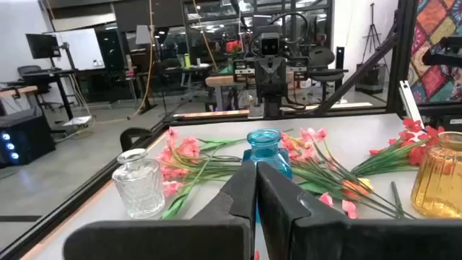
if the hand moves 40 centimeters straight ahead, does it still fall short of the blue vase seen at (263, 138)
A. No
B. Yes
A
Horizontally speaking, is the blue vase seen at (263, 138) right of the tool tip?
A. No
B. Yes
B
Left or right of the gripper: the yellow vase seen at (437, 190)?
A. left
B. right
B
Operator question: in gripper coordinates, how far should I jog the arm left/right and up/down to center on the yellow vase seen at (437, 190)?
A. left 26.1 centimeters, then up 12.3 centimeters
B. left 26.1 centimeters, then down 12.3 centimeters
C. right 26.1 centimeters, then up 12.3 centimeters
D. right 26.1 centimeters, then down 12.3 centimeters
D
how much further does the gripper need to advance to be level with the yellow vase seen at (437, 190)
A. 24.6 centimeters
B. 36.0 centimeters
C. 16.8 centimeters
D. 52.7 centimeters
C
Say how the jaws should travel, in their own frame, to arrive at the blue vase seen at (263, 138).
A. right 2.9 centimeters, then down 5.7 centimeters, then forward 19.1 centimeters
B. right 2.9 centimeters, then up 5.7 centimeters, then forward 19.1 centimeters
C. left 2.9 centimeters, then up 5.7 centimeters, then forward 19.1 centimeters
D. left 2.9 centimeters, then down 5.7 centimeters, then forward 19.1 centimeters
A
